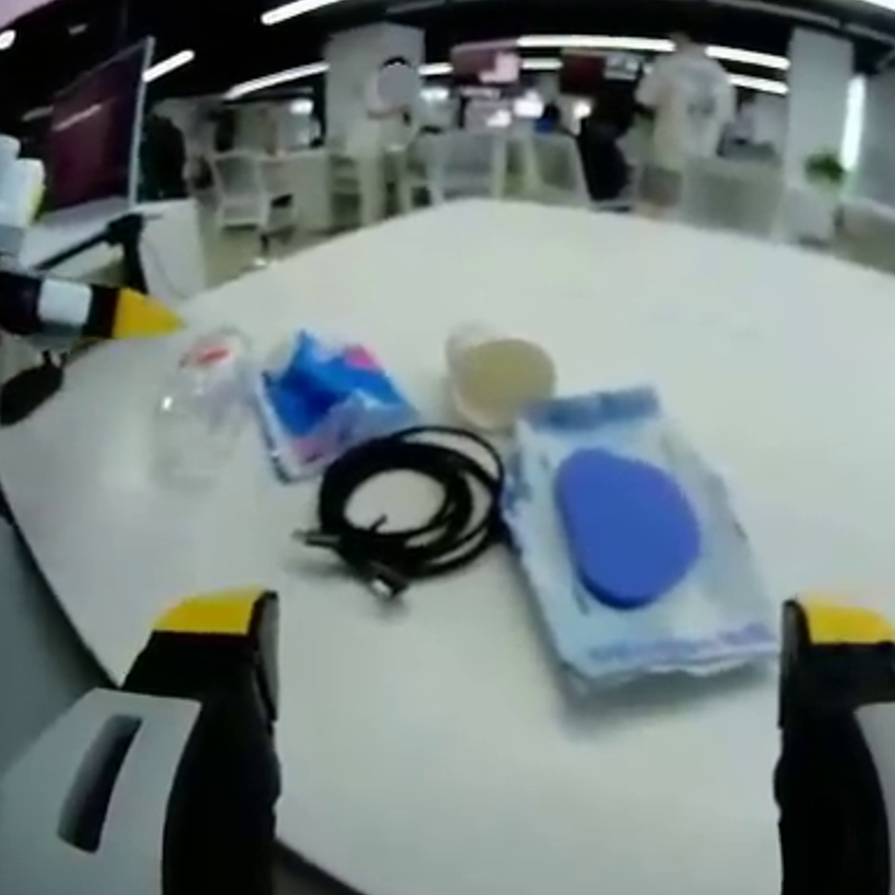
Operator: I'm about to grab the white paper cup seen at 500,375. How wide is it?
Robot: approx. 71 millimeters
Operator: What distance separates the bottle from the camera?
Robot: approx. 353 millimeters
